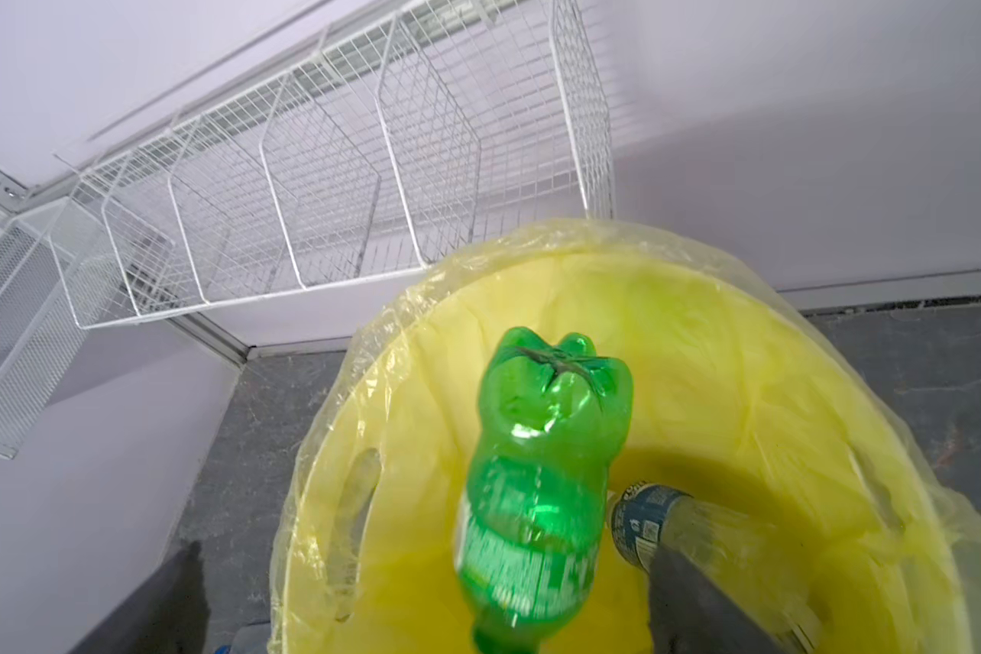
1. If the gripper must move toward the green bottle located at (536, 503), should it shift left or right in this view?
right
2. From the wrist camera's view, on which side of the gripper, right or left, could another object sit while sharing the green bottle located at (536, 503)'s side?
right
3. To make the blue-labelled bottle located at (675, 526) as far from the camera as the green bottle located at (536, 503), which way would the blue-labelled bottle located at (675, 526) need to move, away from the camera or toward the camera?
toward the camera
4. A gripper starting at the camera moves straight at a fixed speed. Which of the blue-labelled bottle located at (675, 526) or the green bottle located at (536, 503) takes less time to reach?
the green bottle
